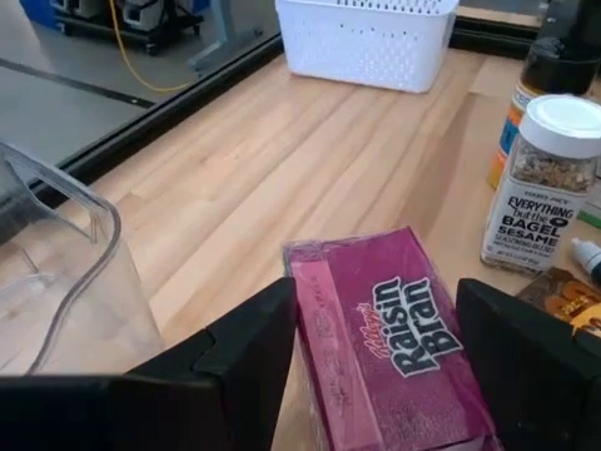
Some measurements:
[request] Which way is the white-lidded jar near (x=569, y=125) from the gripper, left or right?
Options: left | right
[reply] right
[request] How far away from the viewer does the white-lidded jar near (x=569, y=125) sit?
Options: 10.3 cm | 20.0 cm
[reply] 20.0 cm
[request] Figure out the distance from the fingertips to the pink Raisin Bran box near (x=396, y=392).
Options: 4.1 cm | 2.5 cm
[reply] 2.5 cm
